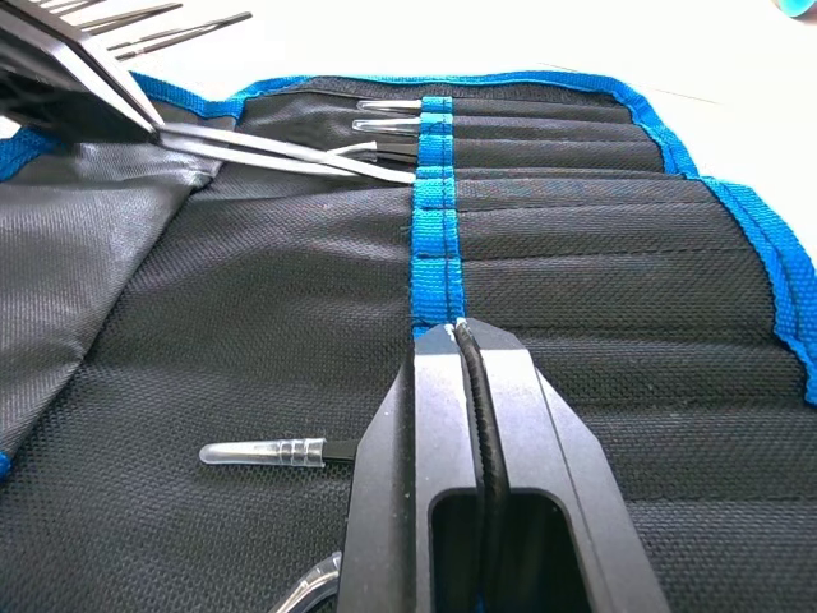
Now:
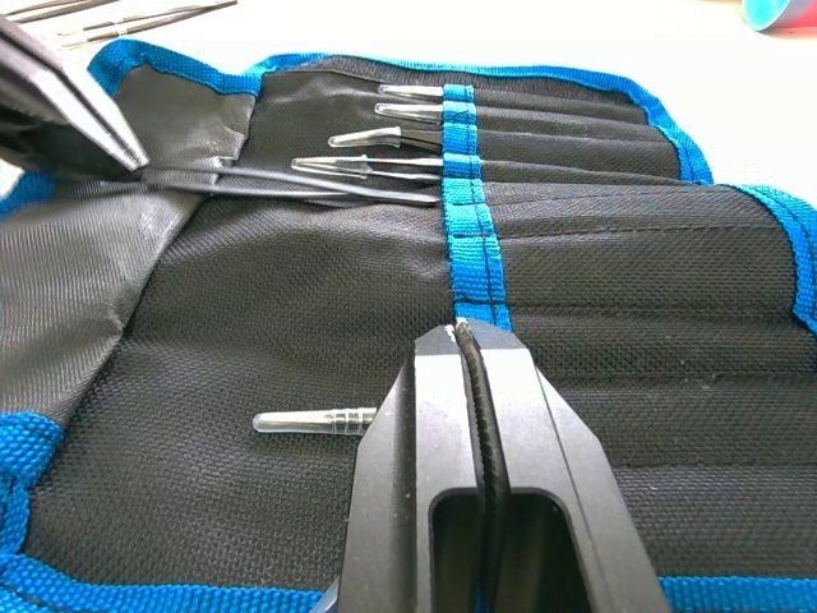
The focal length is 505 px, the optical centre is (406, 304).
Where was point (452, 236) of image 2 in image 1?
[416, 257]
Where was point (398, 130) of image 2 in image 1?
[375, 145]
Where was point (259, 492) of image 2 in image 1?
[201, 523]
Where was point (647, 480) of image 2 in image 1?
hidden
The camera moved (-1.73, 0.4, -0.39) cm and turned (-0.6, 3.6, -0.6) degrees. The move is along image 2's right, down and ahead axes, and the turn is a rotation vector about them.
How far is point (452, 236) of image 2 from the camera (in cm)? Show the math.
Match in image 1: (416, 257)
Lens distortion: small
Without the rotation = (416, 257) rotated by (0.6, -3.6, 0.6) degrees = (385, 252)
Parallax in x = 385 − 452 = -67 px
Pixels from centre = 385 − 406 = -21 px
Depth = (focal length × move right − pixels from centre × move ahead) / parallax = (505 × (-1.73) − (-21) × (-0.39)) / (-67) = (-873.65 − 8.19) / (-67) = -881.84 / (-67) = 13.2 cm
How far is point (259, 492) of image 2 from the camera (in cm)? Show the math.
Match in image 1: (201, 523)
Lens distortion: small
Without the rotation = (201, 523) rotated by (0.6, -3.6, 0.6) degrees = (162, 520)
Parallax in x = 162 − 259 = -97 px
Pixels from centre = 162 − 406 = -244 px
Depth = (focal length × move right − pixels from centre × move ahead) / parallax = (505 × (-1.73) − (-244) × (-0.39)) / (-97) = (-873.65 − 95.16) / (-97) = -968.81 / (-97) = 10.0 cm
